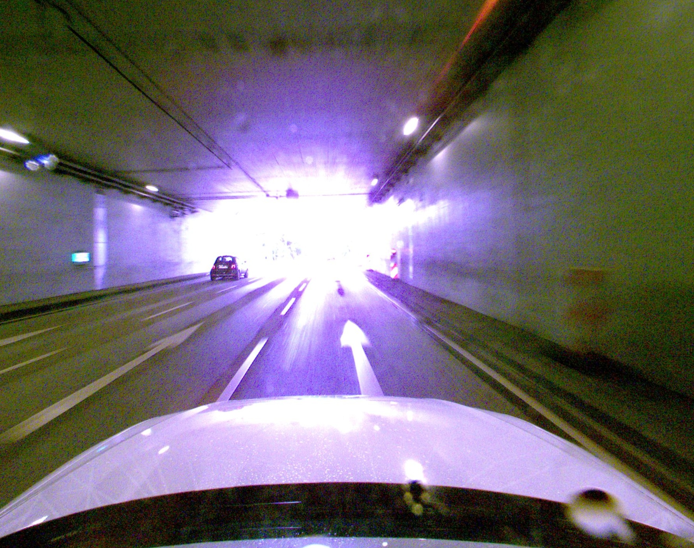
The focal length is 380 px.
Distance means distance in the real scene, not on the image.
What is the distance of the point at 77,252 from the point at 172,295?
380 centimetres

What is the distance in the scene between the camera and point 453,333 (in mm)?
6987

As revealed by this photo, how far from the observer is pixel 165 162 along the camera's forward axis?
1385 cm

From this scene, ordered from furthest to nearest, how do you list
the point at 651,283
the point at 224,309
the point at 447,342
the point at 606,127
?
the point at 224,309
the point at 447,342
the point at 606,127
the point at 651,283

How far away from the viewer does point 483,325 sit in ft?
22.6

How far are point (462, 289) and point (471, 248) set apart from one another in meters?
1.12

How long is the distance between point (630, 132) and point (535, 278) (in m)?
2.60

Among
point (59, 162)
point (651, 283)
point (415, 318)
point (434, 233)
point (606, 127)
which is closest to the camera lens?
point (651, 283)

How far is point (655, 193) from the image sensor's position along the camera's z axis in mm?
3969

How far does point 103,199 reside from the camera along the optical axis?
50.3 feet

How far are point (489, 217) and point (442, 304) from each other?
2.51 metres

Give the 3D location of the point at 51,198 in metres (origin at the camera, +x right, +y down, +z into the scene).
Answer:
(-10.04, -2.53, 12.24)

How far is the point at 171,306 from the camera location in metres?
11.1

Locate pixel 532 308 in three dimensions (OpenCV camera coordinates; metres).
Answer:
(2.94, 0.52, 6.36)

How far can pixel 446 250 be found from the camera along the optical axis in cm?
1074

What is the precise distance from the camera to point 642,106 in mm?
4021

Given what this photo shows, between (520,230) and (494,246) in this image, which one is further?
(494,246)

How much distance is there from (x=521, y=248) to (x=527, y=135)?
1.83 m

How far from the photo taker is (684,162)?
11.9ft

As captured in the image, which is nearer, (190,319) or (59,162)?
(190,319)

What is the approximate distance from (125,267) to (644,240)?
18473 millimetres

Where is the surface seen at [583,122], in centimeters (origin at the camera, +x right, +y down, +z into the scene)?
(294, -189, 487)
